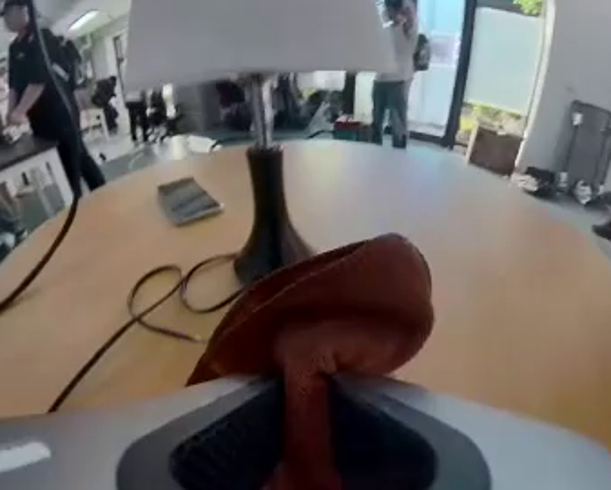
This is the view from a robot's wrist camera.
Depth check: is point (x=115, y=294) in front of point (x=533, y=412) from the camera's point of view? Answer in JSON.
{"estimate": false}
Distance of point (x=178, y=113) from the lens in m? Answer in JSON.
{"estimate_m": 4.23}
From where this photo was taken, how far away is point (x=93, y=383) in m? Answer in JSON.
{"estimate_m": 0.18}
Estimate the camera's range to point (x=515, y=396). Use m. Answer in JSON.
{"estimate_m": 0.18}
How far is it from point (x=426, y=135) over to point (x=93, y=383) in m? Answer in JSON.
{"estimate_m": 3.88}
